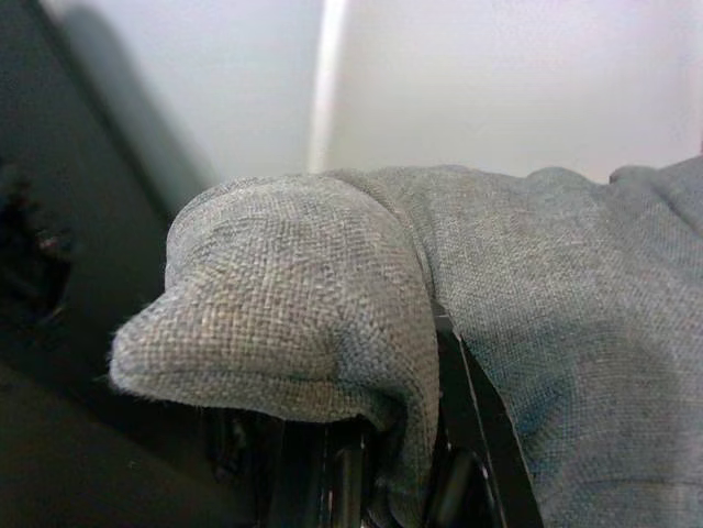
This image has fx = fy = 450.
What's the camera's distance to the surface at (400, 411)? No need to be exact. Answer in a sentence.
Looking through the camera, the surface at (400, 411) is about 7 cm away.
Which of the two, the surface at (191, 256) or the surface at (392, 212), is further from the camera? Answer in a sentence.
As for the surface at (191, 256) and the surface at (392, 212), the farther away is the surface at (392, 212).
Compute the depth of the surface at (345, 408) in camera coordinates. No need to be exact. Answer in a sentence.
Looking through the camera, the surface at (345, 408) is about 6 cm away.
